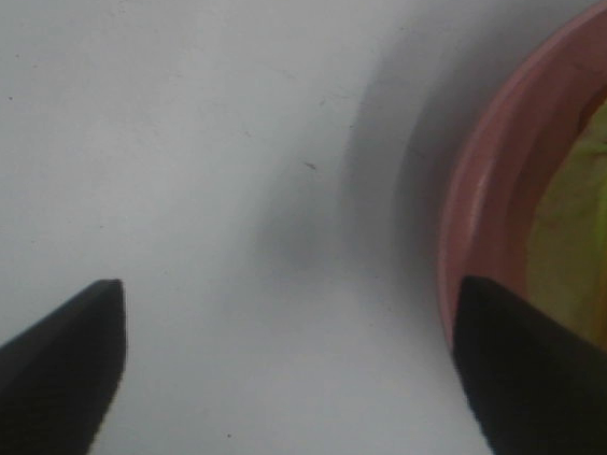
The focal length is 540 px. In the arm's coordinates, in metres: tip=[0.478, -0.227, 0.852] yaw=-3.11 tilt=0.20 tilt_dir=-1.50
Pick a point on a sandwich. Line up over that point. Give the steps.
Sandwich: at (591, 230)
Where the gripper would land: (285, 214)
Gap right in the picture ~ 0.107 m
Gap up in the picture ~ 0.003 m
Picture right, in the arm's axes = (cos(yaw), sin(yaw)) = (cos(-3.11), sin(-3.11)) = (-1.000, -0.032)
Picture up, in the arm's axes = (-sin(yaw), cos(yaw)) = (0.032, -1.000)
Move = gap right * picture right + gap up * picture up = 0.107 * (-1.000, -0.032) + 0.003 * (0.032, -1.000) = (-0.107, -0.006) m
Goal = tip + move = (0.478, -0.227) + (-0.107, -0.006) = (0.371, -0.233) m
Distance to move = sqrt((-0.107)**2 + (-0.006)**2) = 0.107 m
Lined up to begin with (within 0.02 m)? 0.107 >= 0.02, so no
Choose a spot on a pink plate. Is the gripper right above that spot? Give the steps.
Pink plate: at (483, 189)
Where the gripper would land: (285, 214)
Gap right in the picture ~ 0.079 m
Gap up in the picture ~ 0.011 m
Picture right, in the arm's axes = (cos(yaw), sin(yaw)) = (cos(-3.11), sin(-3.11)) = (-1.000, -0.032)
Picture up, in the arm's axes = (-sin(yaw), cos(yaw)) = (0.032, -1.000)
Move = gap right * picture right + gap up * picture up = 0.079 * (-1.000, -0.032) + 0.011 * (0.032, -1.000) = (-0.079, -0.014) m
Goal = tip + move = (0.478, -0.227) + (-0.079, -0.014) = (0.399, -0.241) m
Distance to move = sqrt((-0.079)**2 + (-0.014)**2) = 0.080 m
Lined up (within 0.02 m)? 0.080 >= 0.02, so no
